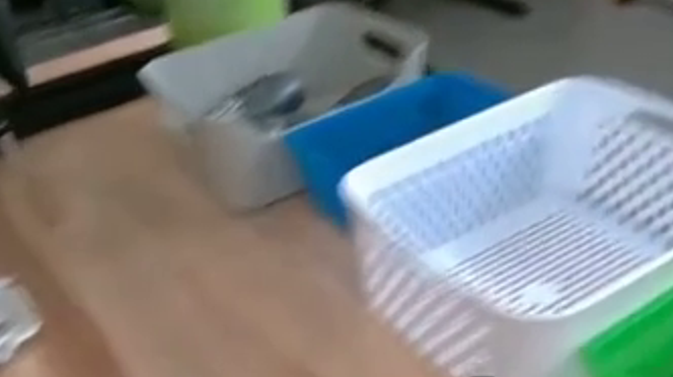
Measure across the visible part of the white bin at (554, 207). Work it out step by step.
Physical size ≈ 20.5 cm
Opposite edges: (405, 338), (663, 100)
Size in the image = √((663 − 405)² + (338 − 100)²) = 351 px
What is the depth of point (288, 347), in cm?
38.5
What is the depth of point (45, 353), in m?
0.403
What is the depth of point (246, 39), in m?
0.556
